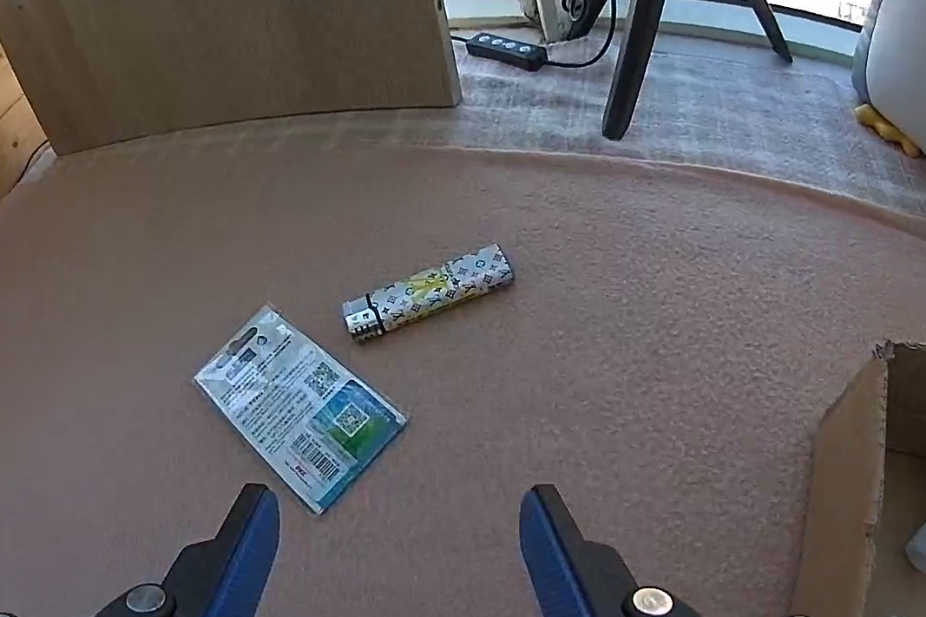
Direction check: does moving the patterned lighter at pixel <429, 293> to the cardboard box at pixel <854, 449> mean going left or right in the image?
Right.
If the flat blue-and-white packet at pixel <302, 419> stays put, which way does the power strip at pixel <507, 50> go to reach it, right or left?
Left.
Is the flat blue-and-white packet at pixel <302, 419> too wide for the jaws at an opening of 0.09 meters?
Nope.
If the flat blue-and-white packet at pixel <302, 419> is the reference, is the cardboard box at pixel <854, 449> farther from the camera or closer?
Closer.
